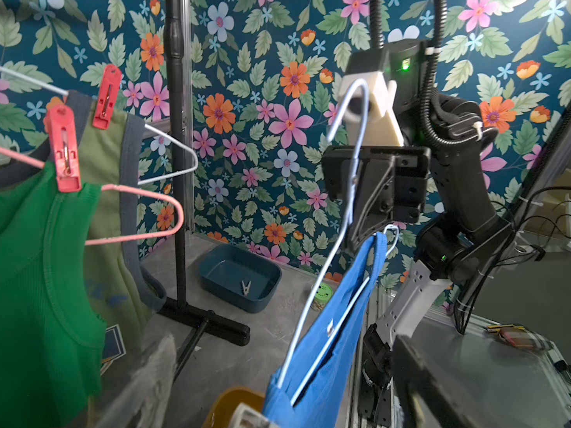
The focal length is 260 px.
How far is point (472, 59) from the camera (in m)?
0.596
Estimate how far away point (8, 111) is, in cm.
47.0
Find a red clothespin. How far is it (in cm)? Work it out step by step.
Position in the image: (112, 74)
Opposite edges: (99, 128), (115, 66)
Span in pixels = √((115 - 99)² + (128 - 66)²) = 64 px
Real span ≈ 5.8 cm
Distance from the camera = focal length · real span / span in pixels = 260 · 5.8 / 64 = 23.6 cm
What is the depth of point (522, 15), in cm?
54.1
